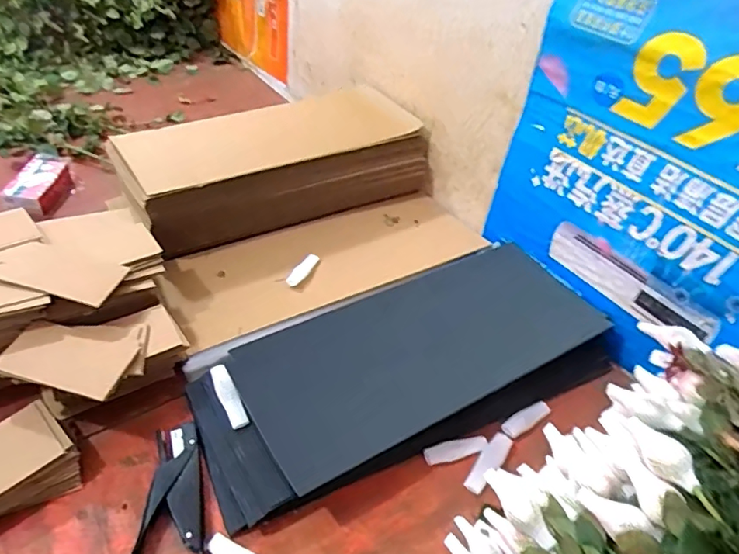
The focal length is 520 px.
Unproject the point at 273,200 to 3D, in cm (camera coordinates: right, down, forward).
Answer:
(-17.0, -13.5, 92.2)

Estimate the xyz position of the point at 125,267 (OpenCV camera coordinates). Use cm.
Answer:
(-33.6, -1.3, 71.1)

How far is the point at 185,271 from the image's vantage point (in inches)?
34.83

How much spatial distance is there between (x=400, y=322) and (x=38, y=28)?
4.988 feet

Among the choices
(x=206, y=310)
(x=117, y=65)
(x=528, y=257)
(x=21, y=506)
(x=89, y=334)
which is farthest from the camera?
(x=117, y=65)

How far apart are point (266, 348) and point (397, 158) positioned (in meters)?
0.504

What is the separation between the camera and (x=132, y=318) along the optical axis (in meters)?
0.704

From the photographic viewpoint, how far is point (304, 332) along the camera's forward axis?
751 millimetres

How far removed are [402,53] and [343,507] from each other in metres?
0.962

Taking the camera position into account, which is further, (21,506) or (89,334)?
(89,334)

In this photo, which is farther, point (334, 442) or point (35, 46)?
point (35, 46)

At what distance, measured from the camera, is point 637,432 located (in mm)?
543

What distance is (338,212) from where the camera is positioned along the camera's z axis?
1.042 m

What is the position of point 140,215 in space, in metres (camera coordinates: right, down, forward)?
(-0.363, -0.098, 0.817)

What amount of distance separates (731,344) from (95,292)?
33.55 inches

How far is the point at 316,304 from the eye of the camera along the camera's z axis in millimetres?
831

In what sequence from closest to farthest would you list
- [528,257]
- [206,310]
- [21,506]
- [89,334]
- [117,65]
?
[21,506], [89,334], [206,310], [528,257], [117,65]

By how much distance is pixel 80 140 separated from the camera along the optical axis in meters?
1.187

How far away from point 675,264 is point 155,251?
74.0cm

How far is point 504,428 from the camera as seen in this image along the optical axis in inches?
28.72

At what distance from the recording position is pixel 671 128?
0.709 meters

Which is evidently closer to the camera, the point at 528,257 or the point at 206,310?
the point at 206,310

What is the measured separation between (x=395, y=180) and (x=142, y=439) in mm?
674
